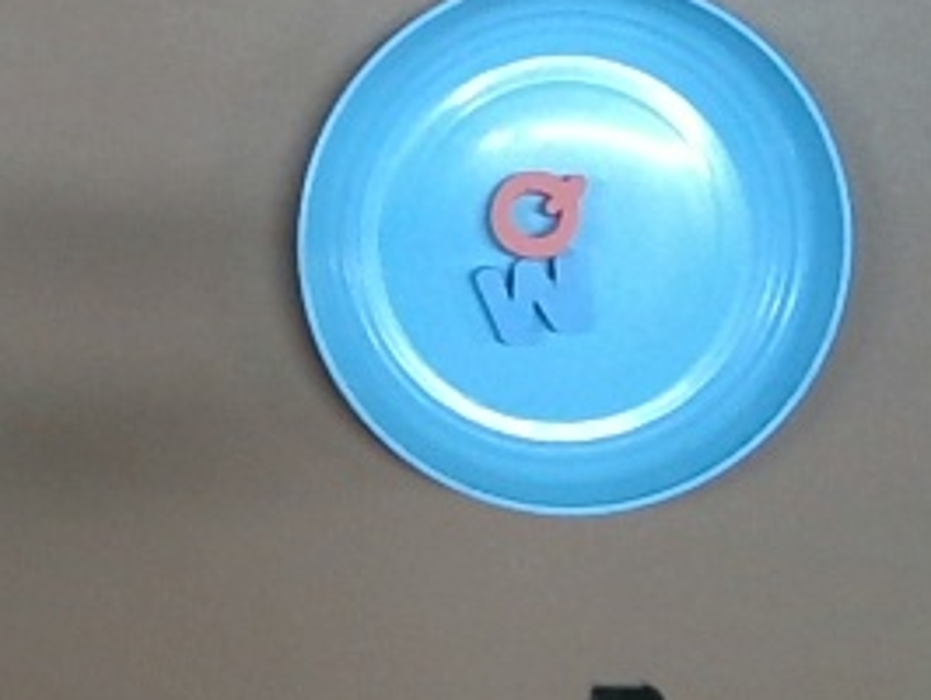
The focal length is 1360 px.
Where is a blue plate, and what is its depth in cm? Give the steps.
Location: (575, 211)
Edge pixels: (299, 243), (848, 243)
Size in pixels = 848 - 299 = 549 px
Actual size ≈ 19.7 cm
Depth = focal length × actual size / size in pixels = 1360 × 19.7 / 549 = 48.8 cm
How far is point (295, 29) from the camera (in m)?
0.513
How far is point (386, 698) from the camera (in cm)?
53.0
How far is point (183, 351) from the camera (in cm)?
52.5
